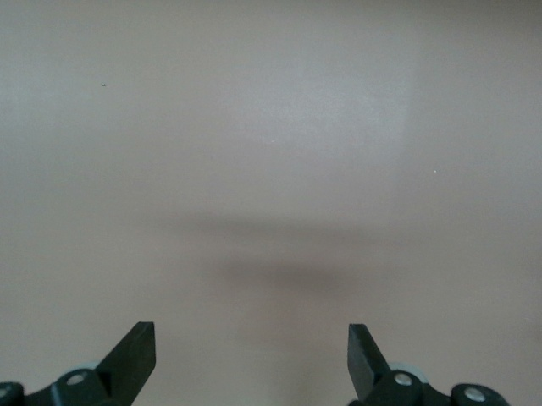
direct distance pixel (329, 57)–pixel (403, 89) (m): 0.130
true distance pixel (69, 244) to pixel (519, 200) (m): 0.808
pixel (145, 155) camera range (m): 0.582
